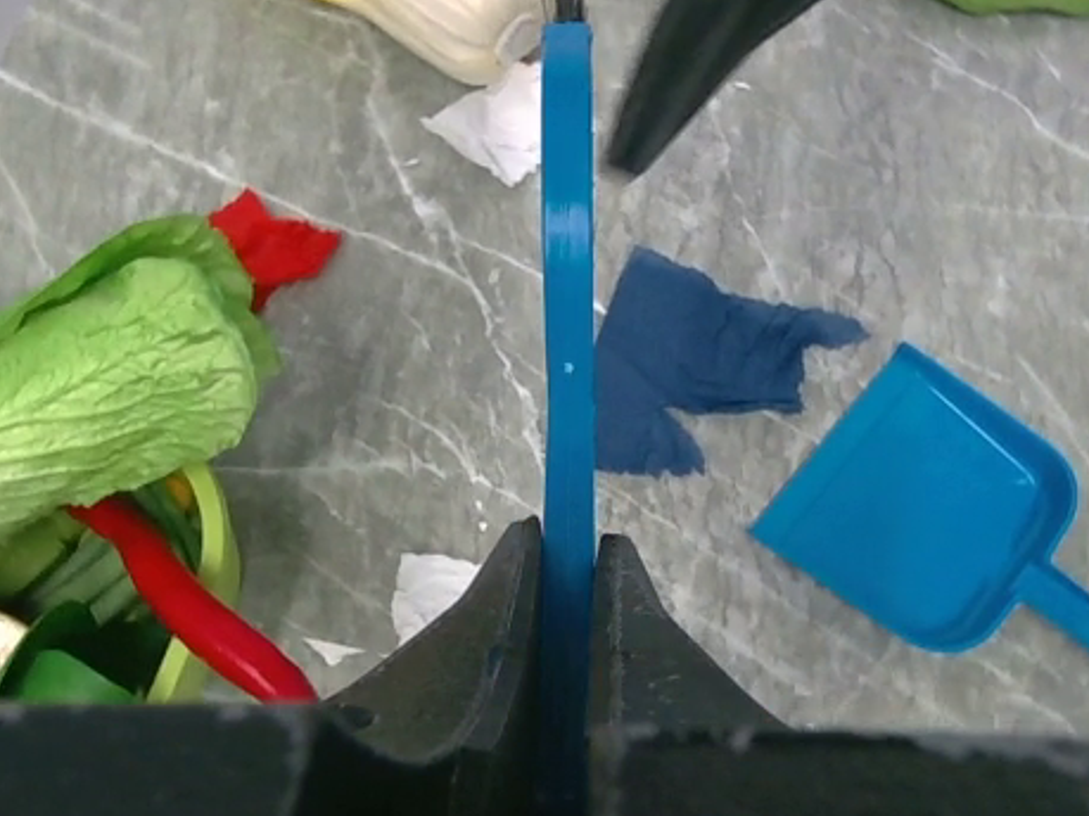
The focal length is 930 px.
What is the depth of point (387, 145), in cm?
50.9
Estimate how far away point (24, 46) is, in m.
0.536
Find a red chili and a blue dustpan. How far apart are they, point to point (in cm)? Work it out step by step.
Red chili: at (245, 658), depth ≈ 32.9 cm
Blue dustpan: at (931, 511), depth ≈ 44.1 cm
Offset across the image ≈ 28.5 cm
Depth offset = 44.1 - 32.9 = 11.2 cm
Straight-line distance = √(offset across the image² + depth offset²) = √(28.5² + 11.2²) = 30.6 cm
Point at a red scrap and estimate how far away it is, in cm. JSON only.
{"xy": [281, 250], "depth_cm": 48.4}
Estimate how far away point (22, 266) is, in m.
0.496
